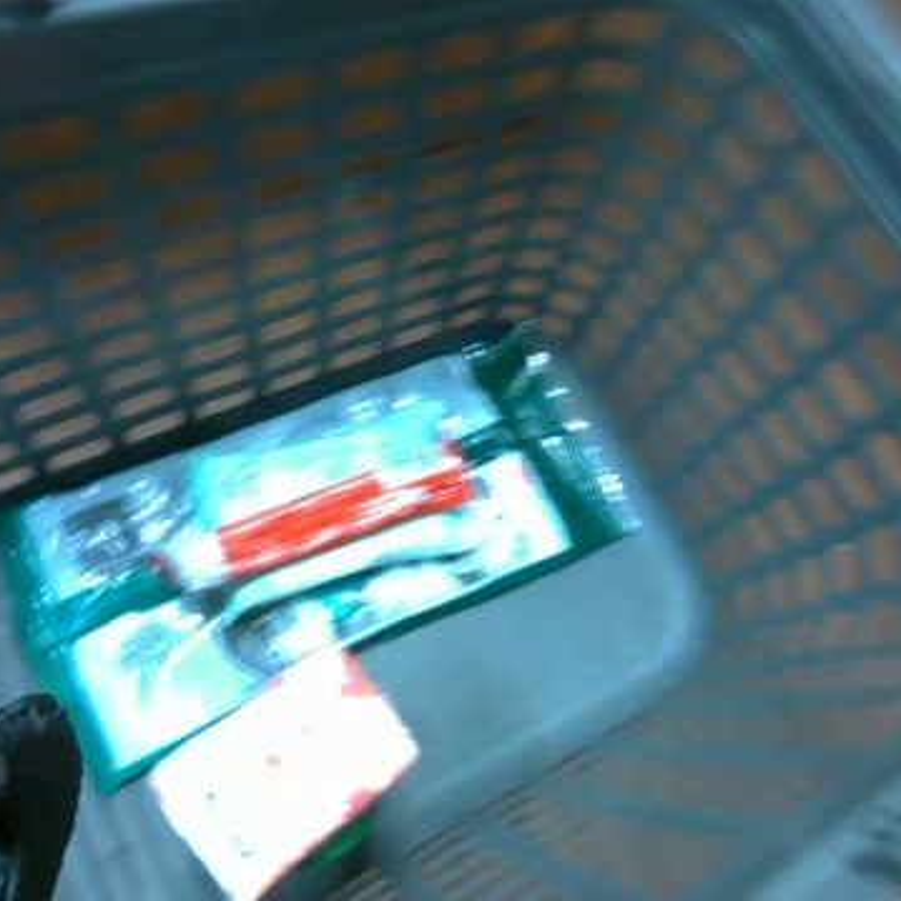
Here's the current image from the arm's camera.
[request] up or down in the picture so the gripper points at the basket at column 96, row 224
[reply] Up
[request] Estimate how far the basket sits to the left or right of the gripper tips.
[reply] 14.1 centimetres left
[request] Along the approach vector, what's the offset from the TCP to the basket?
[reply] 21.6 centimetres
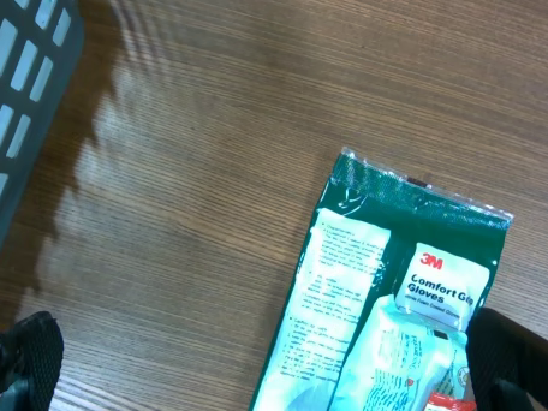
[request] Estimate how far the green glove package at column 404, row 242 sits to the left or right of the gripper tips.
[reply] 9.7 centimetres right
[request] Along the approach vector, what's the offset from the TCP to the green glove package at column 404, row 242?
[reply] 16.0 centimetres
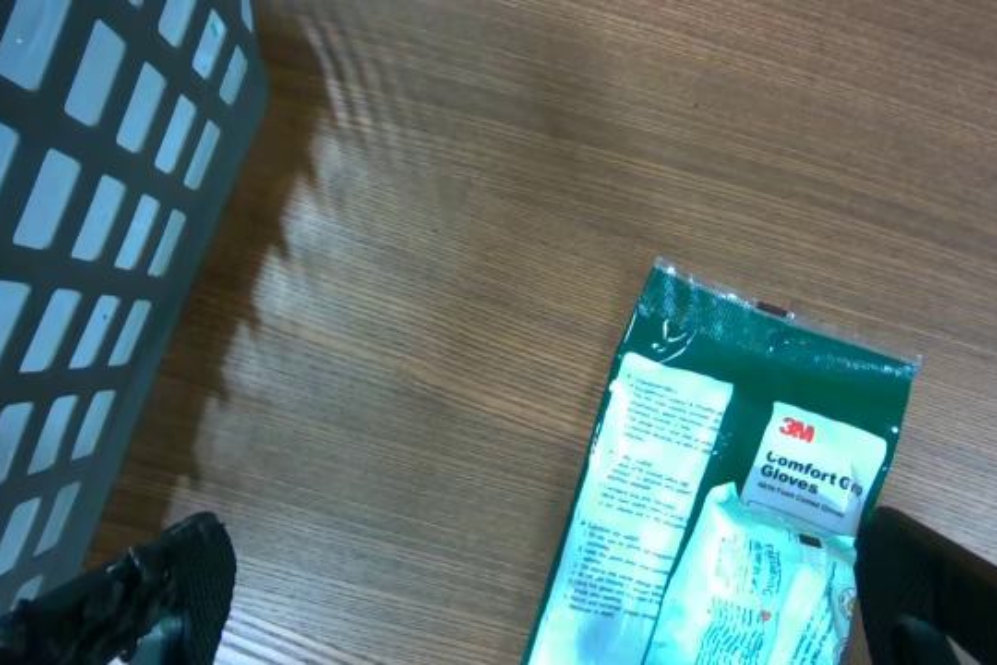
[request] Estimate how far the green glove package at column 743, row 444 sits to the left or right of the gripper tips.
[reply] 8.9 centimetres right
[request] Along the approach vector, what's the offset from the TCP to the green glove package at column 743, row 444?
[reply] 15.1 centimetres
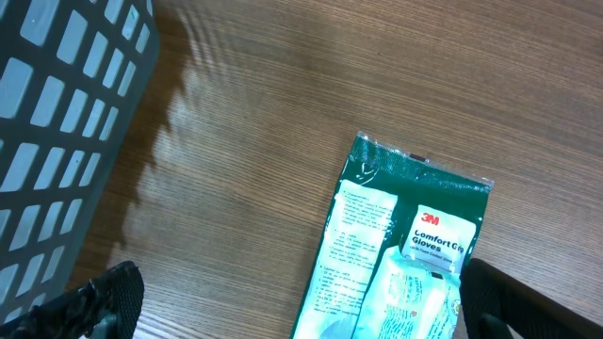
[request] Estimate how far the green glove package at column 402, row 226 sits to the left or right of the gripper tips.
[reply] 8.9 centimetres right
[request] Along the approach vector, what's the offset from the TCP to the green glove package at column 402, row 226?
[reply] 15.1 centimetres
